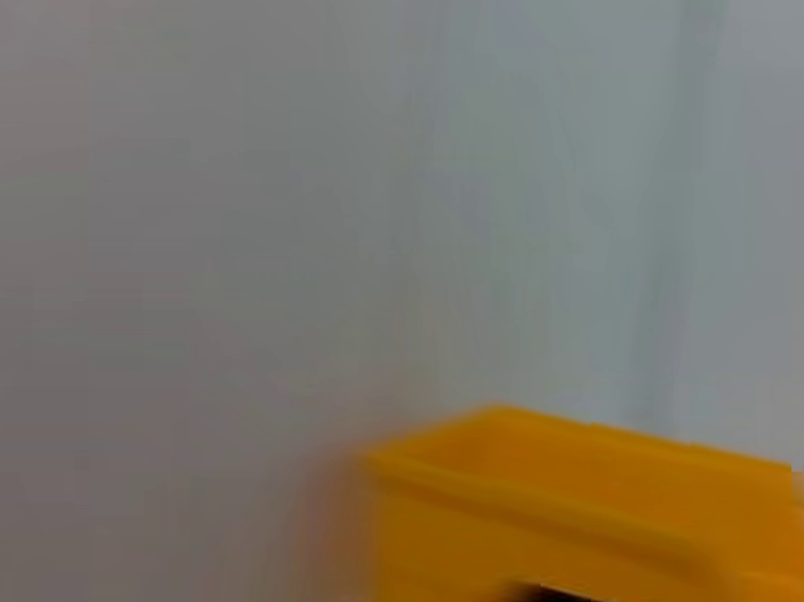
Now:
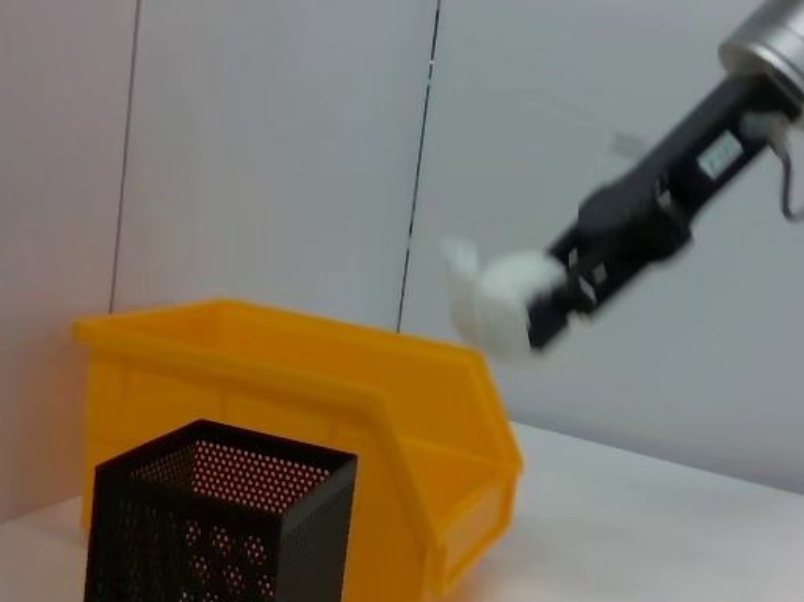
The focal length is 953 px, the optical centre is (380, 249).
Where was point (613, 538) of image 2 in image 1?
out of view
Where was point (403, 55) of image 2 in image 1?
out of view
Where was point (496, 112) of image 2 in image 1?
out of view
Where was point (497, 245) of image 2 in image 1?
out of view
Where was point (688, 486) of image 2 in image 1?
out of view
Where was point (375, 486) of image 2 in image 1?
out of view
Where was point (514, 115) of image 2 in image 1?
out of view
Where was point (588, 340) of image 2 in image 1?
out of view
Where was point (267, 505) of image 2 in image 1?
out of view
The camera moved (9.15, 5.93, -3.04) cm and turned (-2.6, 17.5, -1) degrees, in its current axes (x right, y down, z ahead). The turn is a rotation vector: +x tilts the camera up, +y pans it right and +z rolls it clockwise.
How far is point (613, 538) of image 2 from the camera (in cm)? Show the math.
In image 1: out of view, so can't triangulate
Estimated depth ~ 61.3 cm
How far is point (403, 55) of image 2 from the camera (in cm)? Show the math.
In image 1: out of view, so can't triangulate
Estimated depth ~ 88.3 cm
